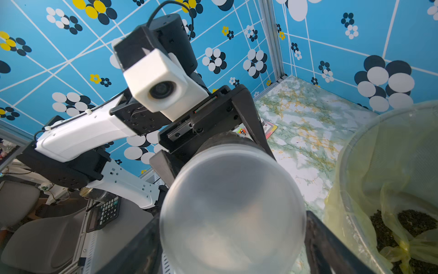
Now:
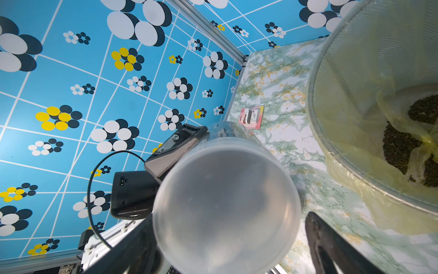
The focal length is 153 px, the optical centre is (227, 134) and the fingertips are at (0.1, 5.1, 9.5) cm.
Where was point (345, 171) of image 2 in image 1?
[352, 231]
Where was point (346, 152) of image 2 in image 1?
[359, 217]
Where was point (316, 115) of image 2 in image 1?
[346, 167]
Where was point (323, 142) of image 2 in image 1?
[343, 195]
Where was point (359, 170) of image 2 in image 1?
[366, 239]
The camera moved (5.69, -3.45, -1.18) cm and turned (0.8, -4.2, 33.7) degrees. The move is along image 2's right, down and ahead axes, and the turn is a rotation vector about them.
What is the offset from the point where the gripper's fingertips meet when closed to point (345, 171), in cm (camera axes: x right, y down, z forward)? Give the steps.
Match in image 1: (352, 231)
Lens distortion: small
With the camera's turn undone = (352, 231) rotated by (-0.8, 4.2, -33.7) degrees = (410, 145)
Shift in x = 410 - 345 = 65 px
Pixels from centre = 410 - 227 = 183 px
Depth = (focal length × move right - pixels from centre × move ahead) / shift = (153 × 5.69 - 183 × (-1.18)) / 65 = (870.57 - (-215.94)) / 65 = 1086.51 / 65 = 16.7 cm
Right of the camera ≈ 12.8 cm
Down from the camera ≈ 3.8 cm
From the fingertips = (right, down, depth) - fingertips = (12.8, 3.8, 16.7) - (0.1, 5.1, 9.5) = (12.7, -1.3, 7.2) cm
Would closing now pinch that exact spot? no
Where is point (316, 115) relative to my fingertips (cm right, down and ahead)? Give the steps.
Match in image 1: (346, 167)
Lens distortion: small
With the camera's turn undone = (346, 167) rotated by (-0.8, 4.2, -33.7) degrees = (363, 92)
Shift in x = 363 - 316 = 47 px
Pixels from centre = 363 - 227 = 136 px
Depth = (focal length × move right - pixels from centre × move ahead) / shift = (153 × 5.69 - 136 × (-1.18)) / 47 = (870.57 - (-160.48)) / 47 = 1031.05 / 47 = 21.9 cm
Right of the camera ≈ 12.6 cm
Down from the camera ≈ -2.5 cm
From the fingertips = (right, down, depth) - fingertips = (12.6, -2.5, 21.9) - (0.1, 5.1, 9.5) = (12.5, -7.6, 12.4) cm
Would closing now pinch that exact spot? no
